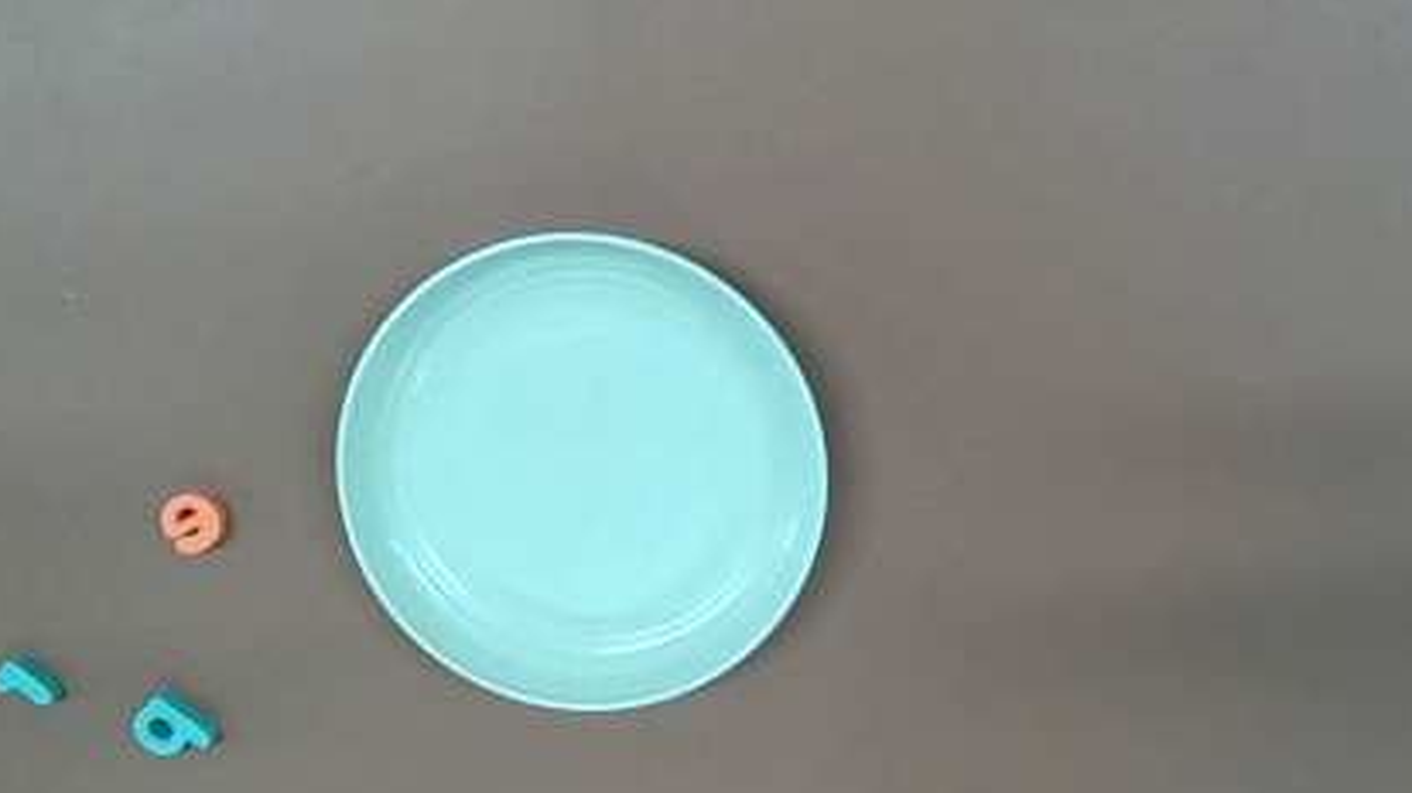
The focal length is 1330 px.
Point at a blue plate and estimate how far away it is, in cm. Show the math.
Location: (582, 456)
Edge pixels: (336, 471), (825, 471)
Apparent size = 825 - 336 = 489 px
Actual size ~ 19.8 cm
Depth = focal length * actual size / apparent size = 1330 * 19.8 / 489 = 53.9 cm
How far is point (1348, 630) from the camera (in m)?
0.56
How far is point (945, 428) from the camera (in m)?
0.55
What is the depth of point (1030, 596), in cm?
56.5
